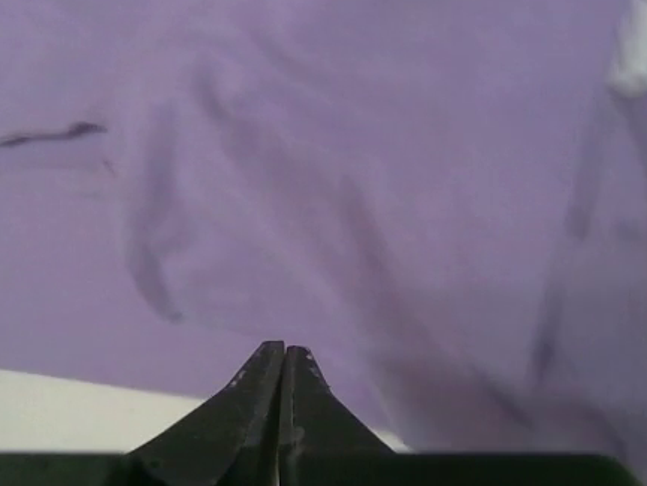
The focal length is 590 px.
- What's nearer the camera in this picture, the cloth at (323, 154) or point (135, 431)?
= cloth at (323, 154)
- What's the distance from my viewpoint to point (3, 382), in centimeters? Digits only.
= 34.8
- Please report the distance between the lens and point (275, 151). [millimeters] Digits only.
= 242
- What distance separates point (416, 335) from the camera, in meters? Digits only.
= 0.221
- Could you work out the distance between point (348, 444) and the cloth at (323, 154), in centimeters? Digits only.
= 16.4
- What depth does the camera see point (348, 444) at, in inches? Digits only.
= 3.2
